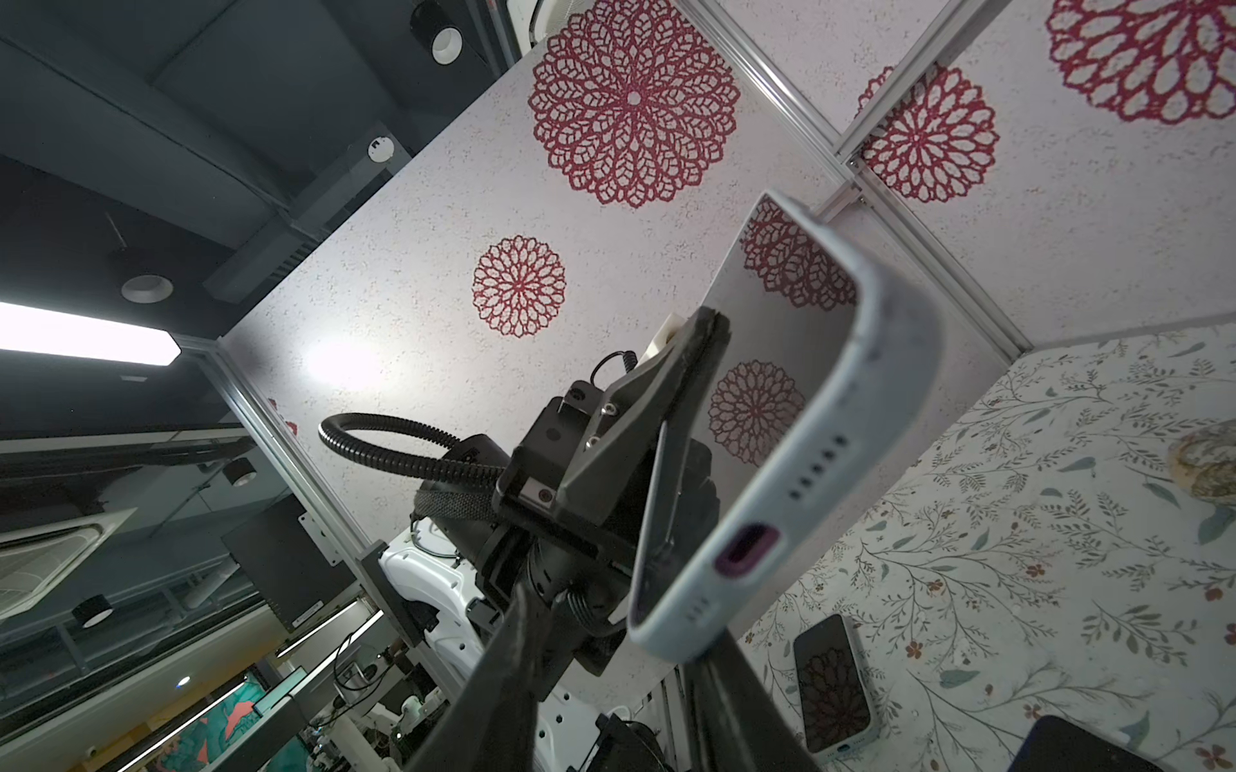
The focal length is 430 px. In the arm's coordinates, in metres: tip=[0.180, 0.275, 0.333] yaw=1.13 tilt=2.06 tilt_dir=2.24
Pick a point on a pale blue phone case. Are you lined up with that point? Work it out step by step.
Pale blue phone case: pixel (803, 434)
Going straight down, the gripper lands: below the image
Error right in the image ≈ 0.040 m
Error up in the image ≈ -0.050 m, after correcting for the viewing angle (in raw pixels, the point is above the landing spot)
Image right, in the arm's axes = (cos(yaw), sin(yaw)) = (cos(1.13), sin(1.13)) = (0.427, 0.904)
Image up, in the arm's axes = (-sin(yaw), cos(yaw)) = (-0.904, 0.427)
Move = error right × image right + error up × image up = 0.040 × (0.427, 0.904) + (-0.050) × (-0.904, 0.427) = (0.062, 0.015) m
Goal = tip + move = (0.180, 0.275) + (0.062, 0.015) = (0.242, 0.290) m
Distance to move = √(0.062² + 0.015²) = 0.064 m
Lined up (within 0.02 m)? 0.064 ≥ 0.02, so no
